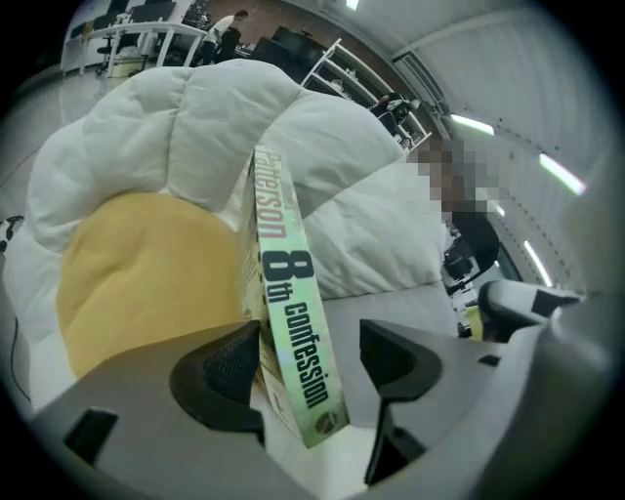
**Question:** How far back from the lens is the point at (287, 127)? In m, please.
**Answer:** 0.221 m

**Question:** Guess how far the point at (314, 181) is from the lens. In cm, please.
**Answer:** 23.7 cm

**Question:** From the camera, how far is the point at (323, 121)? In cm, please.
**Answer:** 21.3 cm

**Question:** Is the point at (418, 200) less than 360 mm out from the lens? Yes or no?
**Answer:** yes

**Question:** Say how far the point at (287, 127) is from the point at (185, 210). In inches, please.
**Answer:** 9.7 in

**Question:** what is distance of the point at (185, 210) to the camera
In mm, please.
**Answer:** 224 mm

